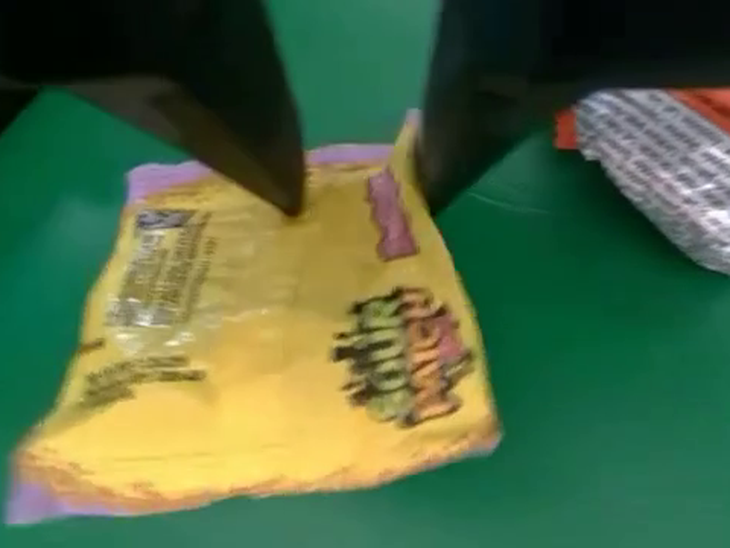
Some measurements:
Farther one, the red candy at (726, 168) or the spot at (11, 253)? spot at (11, 253)
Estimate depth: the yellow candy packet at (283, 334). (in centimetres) 8.1
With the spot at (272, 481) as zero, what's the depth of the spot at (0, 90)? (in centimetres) 5.1
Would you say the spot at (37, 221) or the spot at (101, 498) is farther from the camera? spot at (37, 221)
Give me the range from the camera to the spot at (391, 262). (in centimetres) 8.5
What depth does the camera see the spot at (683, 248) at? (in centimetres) 8.5
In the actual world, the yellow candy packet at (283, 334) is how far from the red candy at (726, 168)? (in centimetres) 7.3
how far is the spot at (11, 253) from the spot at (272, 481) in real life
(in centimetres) 8.4
